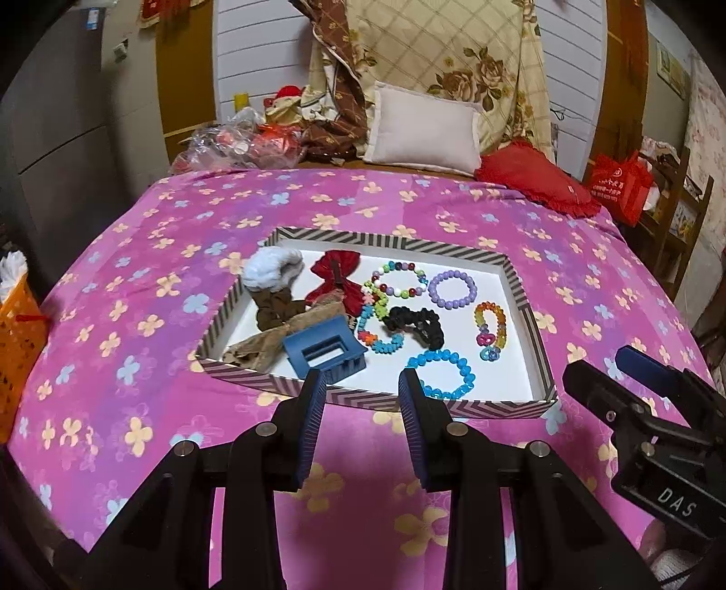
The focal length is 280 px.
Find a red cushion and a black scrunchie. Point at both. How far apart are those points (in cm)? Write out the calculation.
Red cushion: at (517, 166), depth ≈ 69.4 cm
Black scrunchie: at (424, 322), depth ≈ 27.3 cm
Gap across the image ≈ 61.2 cm
Depth gap = 69.4 − 27.3 = 42.1 cm
Straight-line distance = √(gap across the image² + depth gap²) = √(61.2² + 42.1²) = 74.3 cm
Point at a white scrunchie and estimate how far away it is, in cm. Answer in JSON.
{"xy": [273, 267], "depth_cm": 28.6}
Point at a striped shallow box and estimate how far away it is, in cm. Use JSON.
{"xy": [286, 385], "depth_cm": 21.4}
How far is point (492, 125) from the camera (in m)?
0.832
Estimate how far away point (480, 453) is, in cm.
6.6
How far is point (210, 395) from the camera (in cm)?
22.7
